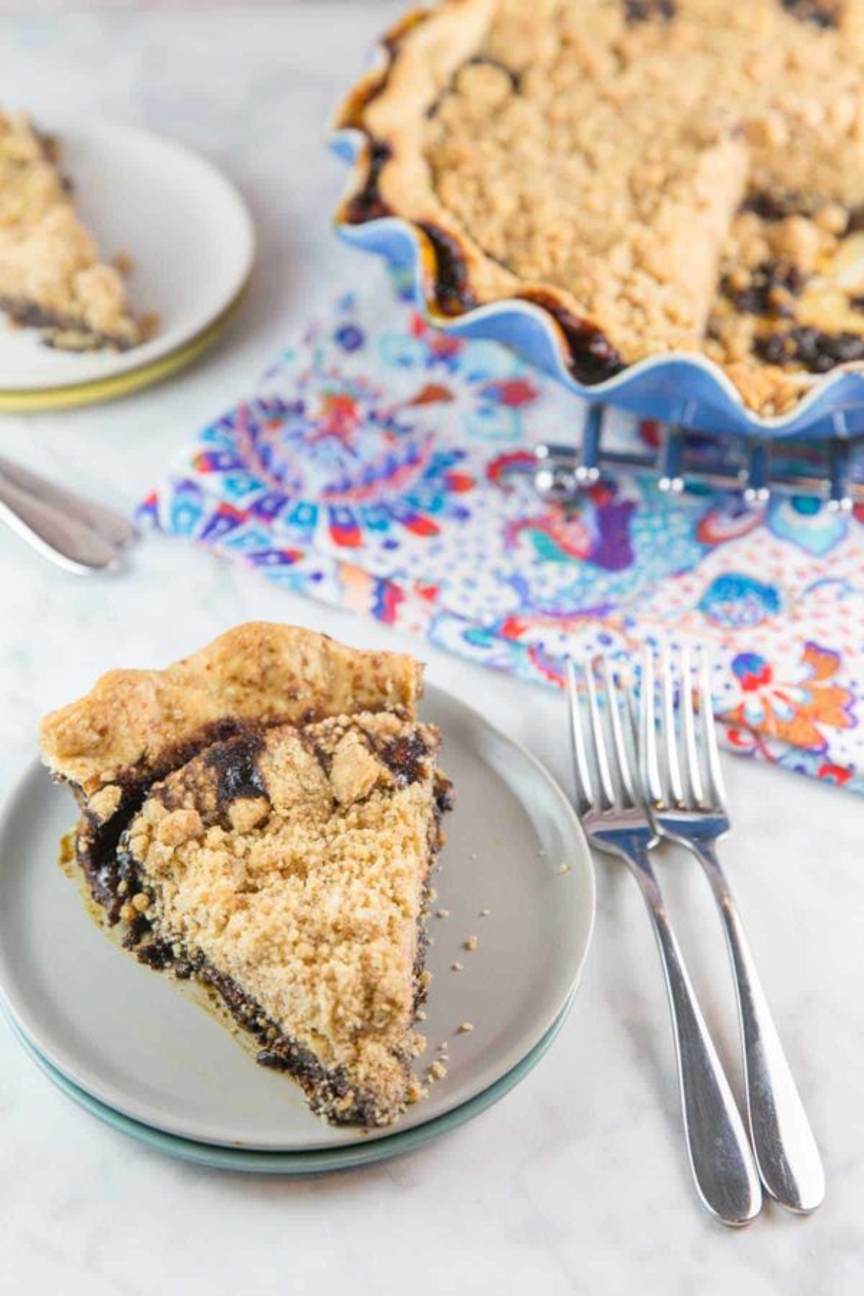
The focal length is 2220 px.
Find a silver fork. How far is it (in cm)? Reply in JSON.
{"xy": [691, 1034], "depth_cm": 55.8}
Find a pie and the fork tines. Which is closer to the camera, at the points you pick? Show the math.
Pie: pixel (271, 844), depth ≈ 55.7 cm
Fork tines: pixel (678, 730), depth ≈ 65.9 cm
Comparison: 55.7 < 65.9
Closer: pie
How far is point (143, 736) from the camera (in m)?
0.579
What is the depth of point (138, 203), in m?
0.878
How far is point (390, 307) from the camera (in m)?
0.838
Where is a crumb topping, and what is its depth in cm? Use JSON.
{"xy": [306, 883], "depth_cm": 54.8}
